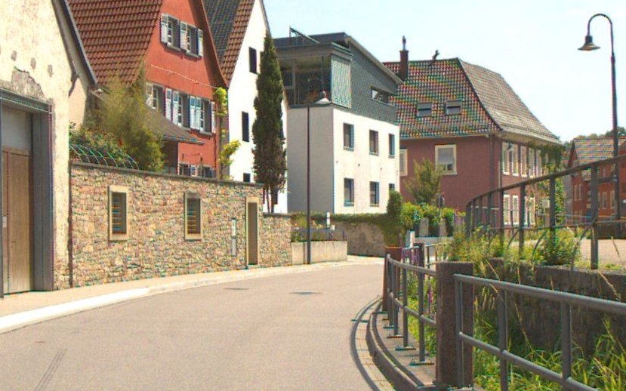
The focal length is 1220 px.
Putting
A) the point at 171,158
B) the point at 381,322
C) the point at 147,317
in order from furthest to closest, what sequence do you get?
the point at 171,158
the point at 147,317
the point at 381,322

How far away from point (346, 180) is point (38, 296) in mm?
41760

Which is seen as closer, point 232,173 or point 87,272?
point 87,272

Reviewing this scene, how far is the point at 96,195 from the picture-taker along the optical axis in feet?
102

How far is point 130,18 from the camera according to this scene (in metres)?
42.2

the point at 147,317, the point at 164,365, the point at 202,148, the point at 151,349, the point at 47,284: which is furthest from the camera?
the point at 202,148

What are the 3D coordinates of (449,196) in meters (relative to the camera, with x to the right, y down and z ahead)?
(8.87, 0.10, 80.16)

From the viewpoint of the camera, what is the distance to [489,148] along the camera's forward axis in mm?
79677

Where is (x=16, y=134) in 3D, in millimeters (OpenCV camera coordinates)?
(-6715, -1327, 27366)

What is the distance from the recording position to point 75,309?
77.3ft

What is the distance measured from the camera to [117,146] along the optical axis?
33640mm

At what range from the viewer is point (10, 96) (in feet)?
85.1

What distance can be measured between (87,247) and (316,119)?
35317 millimetres

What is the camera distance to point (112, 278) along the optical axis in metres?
32.1

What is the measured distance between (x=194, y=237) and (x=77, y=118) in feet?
16.8

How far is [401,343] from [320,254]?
3510cm

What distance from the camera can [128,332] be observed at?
726 inches

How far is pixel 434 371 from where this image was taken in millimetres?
12321

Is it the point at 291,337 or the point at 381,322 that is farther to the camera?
the point at 381,322

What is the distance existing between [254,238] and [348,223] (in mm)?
18665

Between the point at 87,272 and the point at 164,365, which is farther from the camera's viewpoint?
the point at 87,272

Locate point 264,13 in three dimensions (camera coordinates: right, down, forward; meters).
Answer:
(-2.10, -7.53, 53.27)

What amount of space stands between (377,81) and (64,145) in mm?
44640
